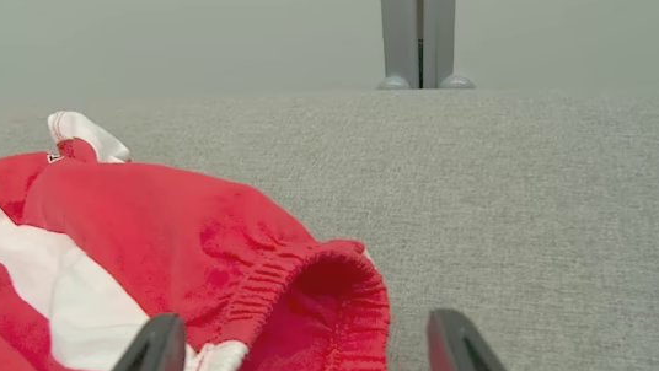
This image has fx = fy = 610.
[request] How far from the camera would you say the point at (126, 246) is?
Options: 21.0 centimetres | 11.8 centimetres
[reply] 21.0 centimetres
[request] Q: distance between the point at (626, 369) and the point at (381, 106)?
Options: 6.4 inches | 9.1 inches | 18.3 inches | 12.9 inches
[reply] 9.1 inches
